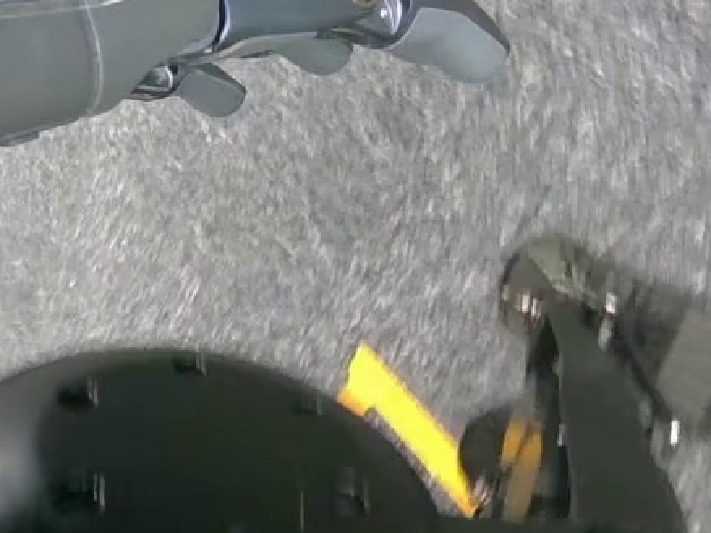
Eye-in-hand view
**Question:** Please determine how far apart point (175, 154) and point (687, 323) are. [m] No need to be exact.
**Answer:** 0.27 m

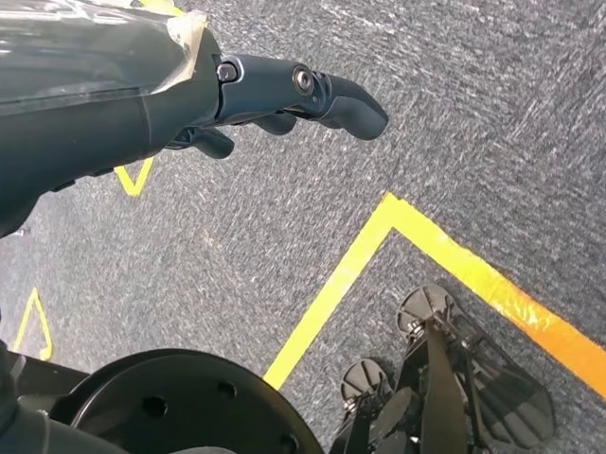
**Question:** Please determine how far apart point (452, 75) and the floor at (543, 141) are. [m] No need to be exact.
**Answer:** 0.07 m

